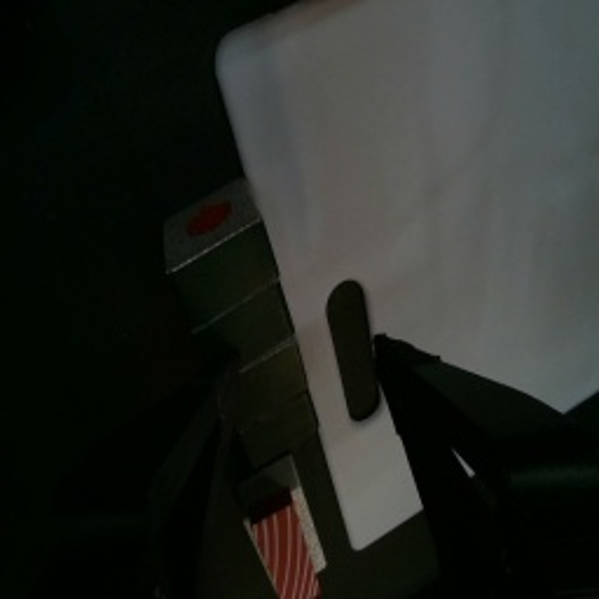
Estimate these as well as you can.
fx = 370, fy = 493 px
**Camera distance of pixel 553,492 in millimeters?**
roughly 71 millimeters

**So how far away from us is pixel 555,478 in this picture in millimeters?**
roughly 71 millimeters

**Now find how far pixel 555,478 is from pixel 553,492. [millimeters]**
roughly 2 millimeters

